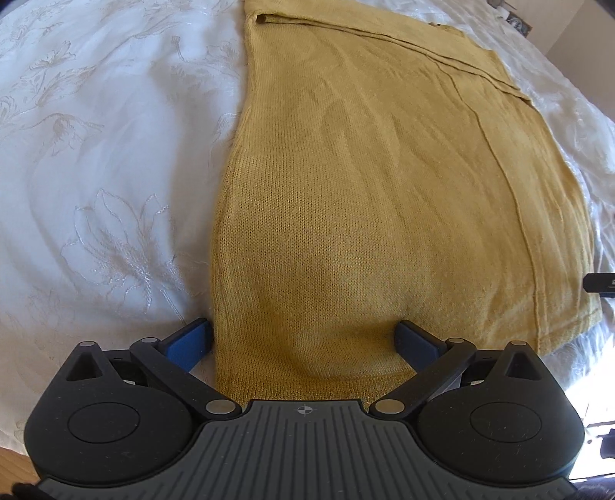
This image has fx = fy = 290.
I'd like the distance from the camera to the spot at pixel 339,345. 11.5 cm, roughly.
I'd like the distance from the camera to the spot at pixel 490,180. 17.9 cm, roughly.
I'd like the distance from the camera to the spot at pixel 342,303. 11.7 cm, roughly.
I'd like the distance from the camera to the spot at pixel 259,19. 21.0 cm, roughly.
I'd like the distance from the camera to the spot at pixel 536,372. 6.2 cm, roughly.
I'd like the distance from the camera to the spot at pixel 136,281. 10.6 cm, roughly.
